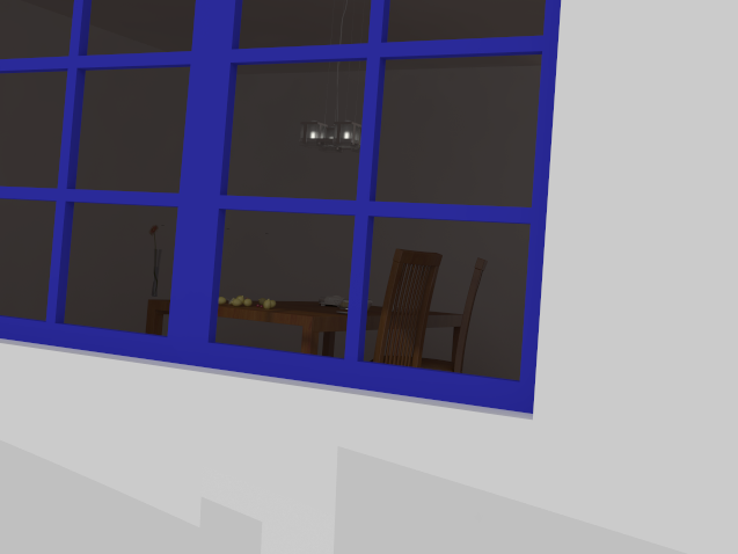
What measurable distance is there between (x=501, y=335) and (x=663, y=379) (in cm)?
562

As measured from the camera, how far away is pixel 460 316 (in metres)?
5.96

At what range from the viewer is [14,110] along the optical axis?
6.41 meters

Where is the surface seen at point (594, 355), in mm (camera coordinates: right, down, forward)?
(400, 138, 1853)

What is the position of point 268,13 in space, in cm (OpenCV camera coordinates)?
(-63, -164, 630)

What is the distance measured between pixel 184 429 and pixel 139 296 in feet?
18.3

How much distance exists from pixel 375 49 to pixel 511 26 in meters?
4.28

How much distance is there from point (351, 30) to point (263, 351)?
4701 millimetres

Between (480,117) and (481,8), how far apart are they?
170cm

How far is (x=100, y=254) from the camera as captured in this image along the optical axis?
7234 mm

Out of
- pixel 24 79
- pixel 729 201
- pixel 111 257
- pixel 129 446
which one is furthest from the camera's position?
pixel 111 257

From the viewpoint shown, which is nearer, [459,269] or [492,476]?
[492,476]

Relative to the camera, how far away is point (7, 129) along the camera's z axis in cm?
637

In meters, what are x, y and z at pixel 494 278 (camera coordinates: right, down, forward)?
(0.90, 0.01, 7.43)

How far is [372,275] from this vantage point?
7.87 metres

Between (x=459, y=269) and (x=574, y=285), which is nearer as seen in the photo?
(x=574, y=285)

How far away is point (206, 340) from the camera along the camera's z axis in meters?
2.34

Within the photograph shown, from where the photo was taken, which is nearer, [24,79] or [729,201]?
[729,201]

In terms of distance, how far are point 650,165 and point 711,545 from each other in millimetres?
649

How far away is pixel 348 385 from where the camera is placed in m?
2.17

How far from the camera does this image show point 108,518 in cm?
234

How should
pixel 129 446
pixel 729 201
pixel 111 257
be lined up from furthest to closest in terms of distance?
1. pixel 111 257
2. pixel 129 446
3. pixel 729 201

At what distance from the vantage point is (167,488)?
227 cm
